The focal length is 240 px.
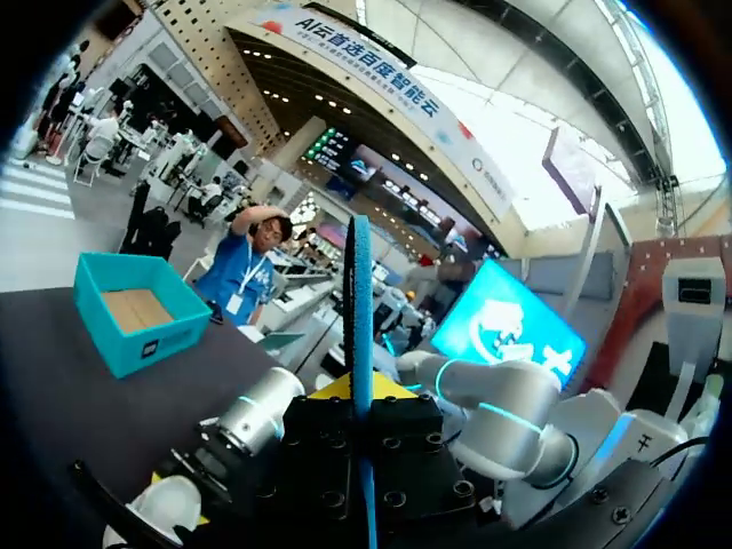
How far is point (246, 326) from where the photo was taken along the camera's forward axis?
4.461 ft

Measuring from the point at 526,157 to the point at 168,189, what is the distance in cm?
906.8

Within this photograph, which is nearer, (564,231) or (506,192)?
(564,231)

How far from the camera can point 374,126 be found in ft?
21.71

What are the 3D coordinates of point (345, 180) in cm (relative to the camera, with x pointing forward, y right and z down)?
(720.0, -57.3, -316.2)

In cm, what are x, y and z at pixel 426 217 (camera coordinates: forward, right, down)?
(706.5, 189.1, -189.8)

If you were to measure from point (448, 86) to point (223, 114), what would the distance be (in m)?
6.66

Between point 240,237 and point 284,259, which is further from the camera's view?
point 284,259

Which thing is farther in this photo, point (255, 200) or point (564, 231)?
point (255, 200)

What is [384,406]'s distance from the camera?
8.3 cm

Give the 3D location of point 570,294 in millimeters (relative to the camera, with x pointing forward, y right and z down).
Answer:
(1410, 1643, 115)

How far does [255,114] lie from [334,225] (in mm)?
5134

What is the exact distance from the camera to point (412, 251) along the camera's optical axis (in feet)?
23.85

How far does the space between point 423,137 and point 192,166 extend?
6.20 meters

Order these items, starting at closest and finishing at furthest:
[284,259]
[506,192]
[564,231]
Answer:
[284,259] < [564,231] < [506,192]

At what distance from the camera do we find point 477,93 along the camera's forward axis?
468.7 centimetres

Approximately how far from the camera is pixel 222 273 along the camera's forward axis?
120.7 centimetres

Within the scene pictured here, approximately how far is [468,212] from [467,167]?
144.4 cm

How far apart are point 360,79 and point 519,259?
20.863ft

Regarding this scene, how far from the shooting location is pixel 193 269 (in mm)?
2123

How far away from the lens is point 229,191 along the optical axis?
611.7cm

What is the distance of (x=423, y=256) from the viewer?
7196 mm

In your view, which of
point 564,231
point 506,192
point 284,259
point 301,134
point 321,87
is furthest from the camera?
point 301,134
